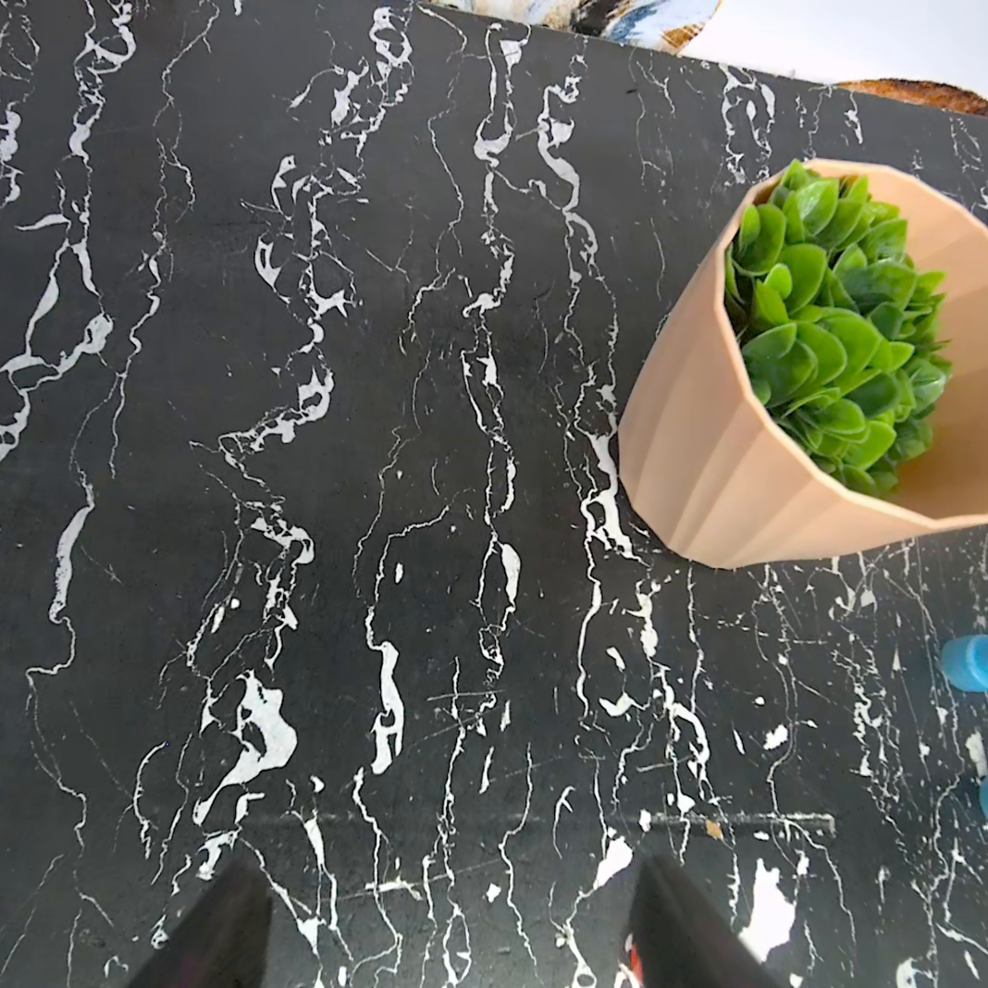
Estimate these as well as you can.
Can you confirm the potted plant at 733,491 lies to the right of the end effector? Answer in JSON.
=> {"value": true}
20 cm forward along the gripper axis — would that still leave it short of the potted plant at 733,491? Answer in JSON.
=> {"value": false}
